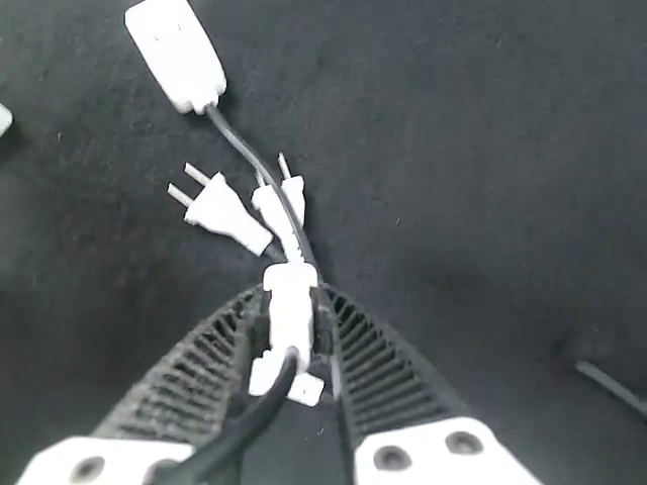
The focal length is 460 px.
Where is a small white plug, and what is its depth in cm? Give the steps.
Pixel: (218, 211)
Endpoints: (202, 226), (238, 197)
Apparent size = sqrt((238 - 202)**2 + (226 - 197)**2) = 46 px
Physical size ~ 2.1 cm
Distance = focal length * physical size / apparent size = 460 * 2.1 / 46 = 21.0 cm
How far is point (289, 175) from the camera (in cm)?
22.2
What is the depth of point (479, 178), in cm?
22.5
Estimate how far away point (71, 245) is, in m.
0.215
